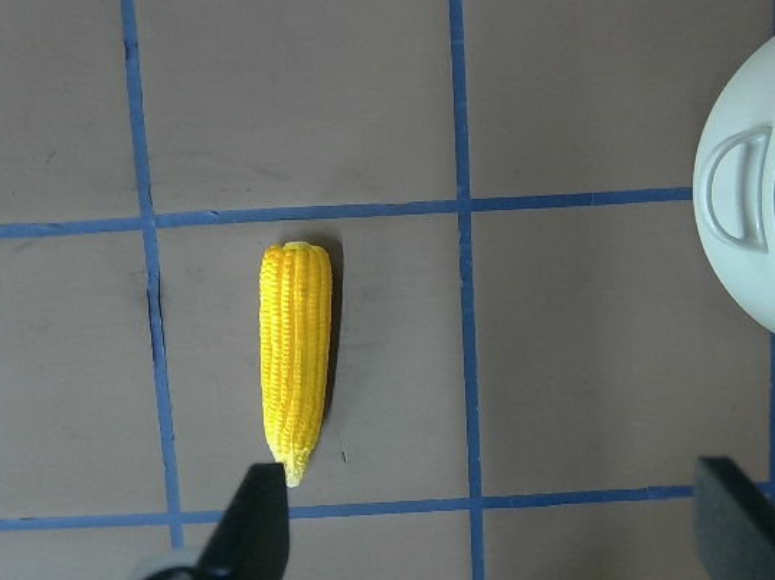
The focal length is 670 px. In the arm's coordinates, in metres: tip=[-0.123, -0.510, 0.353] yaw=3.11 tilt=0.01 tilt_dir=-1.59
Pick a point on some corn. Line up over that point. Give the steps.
Corn: at (296, 359)
Spot straight below the gripper: (449, 268)
Offset right in the image ≈ -0.111 m
Offset up in the image ≈ -0.059 m
Image right, in the arm's axes = (cos(yaw), sin(yaw)) = (cos(3.11), sin(3.11)) = (-1.000, 0.032)
Image up, in the arm's axes = (-sin(yaw), cos(yaw)) = (-0.032, -1.000)
Move = offset right × image right + offset up × image up = -0.111 × (-1.000, 0.032) + (-0.059) × (-0.032, -1.000) = (0.113, 0.055) m
Target = tip + move = (-0.123, -0.510) + (0.113, 0.055) = (-0.010, -0.455) m
Distance to move = √(0.113² + 0.055²) = 0.126 m
Lined up already (within 0.02 m)? 0.126 ≥ 0.02, so no
